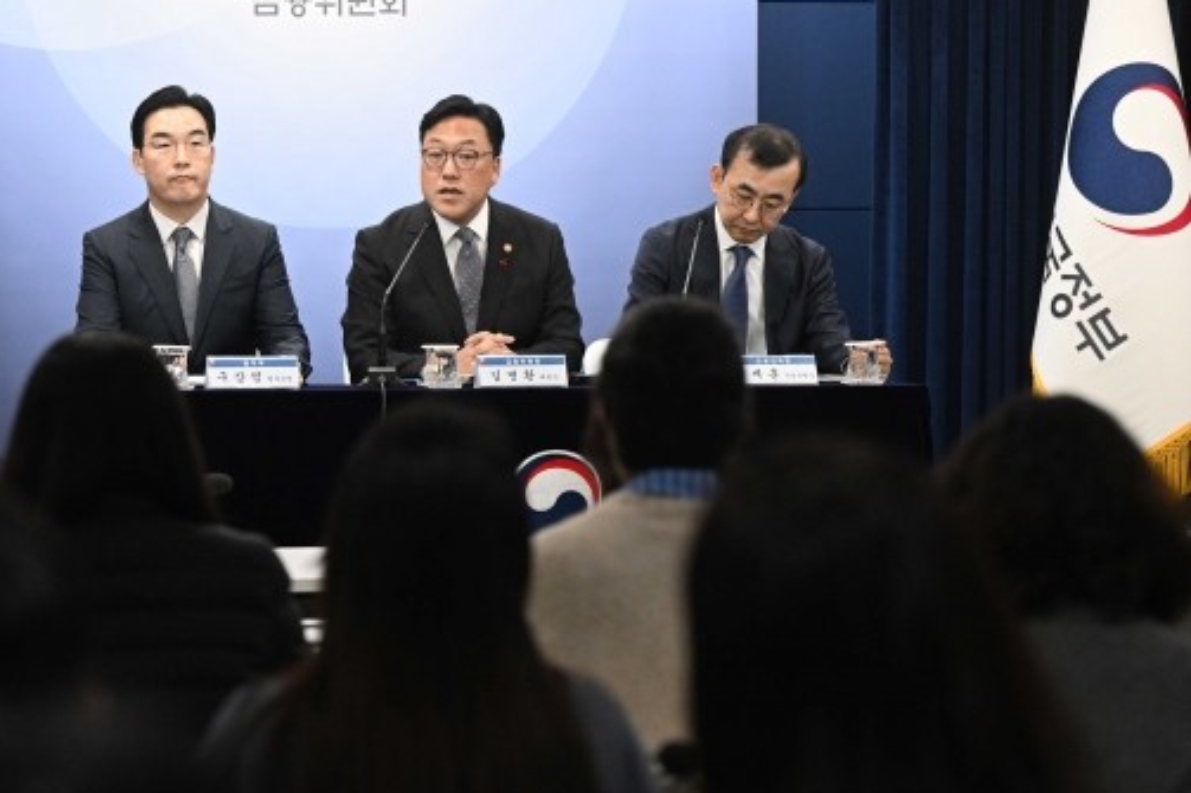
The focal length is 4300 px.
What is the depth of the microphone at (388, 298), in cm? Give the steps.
Opposite edges: (415, 232), (385, 382)
Actual size parallel to the image plane ≈ 36.3 cm
Size in the image = √((415 − 385)² + (382 − 232)²) = 153 px
Distance = focal length × actual size / size in the image = 4300 × 36.3 / 153 = 1020.2 cm
